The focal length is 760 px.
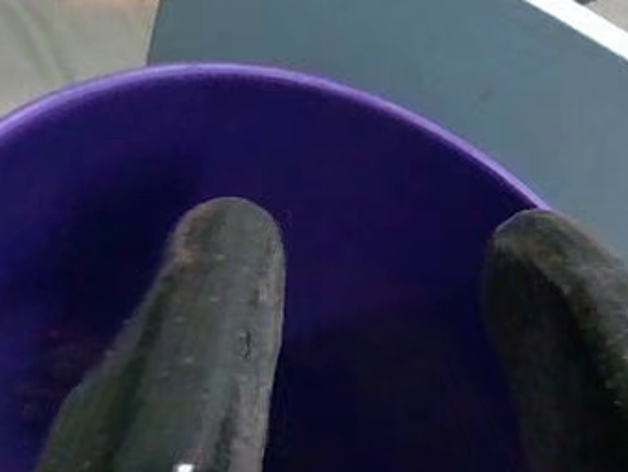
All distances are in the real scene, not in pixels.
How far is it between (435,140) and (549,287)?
238 millimetres

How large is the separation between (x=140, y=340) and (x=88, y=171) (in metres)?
0.214

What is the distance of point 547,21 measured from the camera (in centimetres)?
31.3

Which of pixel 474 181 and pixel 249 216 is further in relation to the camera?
pixel 474 181

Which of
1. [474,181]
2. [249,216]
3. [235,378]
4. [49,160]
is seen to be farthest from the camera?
[474,181]

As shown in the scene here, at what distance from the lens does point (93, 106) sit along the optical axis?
9.75 inches

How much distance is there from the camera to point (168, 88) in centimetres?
26.6

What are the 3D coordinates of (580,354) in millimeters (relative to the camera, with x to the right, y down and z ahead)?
(25, 11, 70)

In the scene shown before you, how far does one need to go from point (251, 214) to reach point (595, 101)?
282mm

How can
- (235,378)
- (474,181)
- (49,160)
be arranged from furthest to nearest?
(474,181), (49,160), (235,378)

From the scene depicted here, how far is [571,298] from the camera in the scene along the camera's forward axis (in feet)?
0.241

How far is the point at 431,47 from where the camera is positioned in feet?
1.085

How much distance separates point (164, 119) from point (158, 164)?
0.021 m

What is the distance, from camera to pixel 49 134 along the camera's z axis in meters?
0.238

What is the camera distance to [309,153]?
315 millimetres

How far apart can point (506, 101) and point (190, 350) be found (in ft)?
0.988

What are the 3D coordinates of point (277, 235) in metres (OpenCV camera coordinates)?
(-0.004, 0.000, 0.092)

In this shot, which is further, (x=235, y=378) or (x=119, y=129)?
(x=119, y=129)

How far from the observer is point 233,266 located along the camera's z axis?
0.248 feet

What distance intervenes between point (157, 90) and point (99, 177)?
3.9cm

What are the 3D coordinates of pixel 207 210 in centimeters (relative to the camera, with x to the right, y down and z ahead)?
(-1.3, -0.3, 9.1)

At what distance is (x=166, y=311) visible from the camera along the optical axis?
0.069 metres
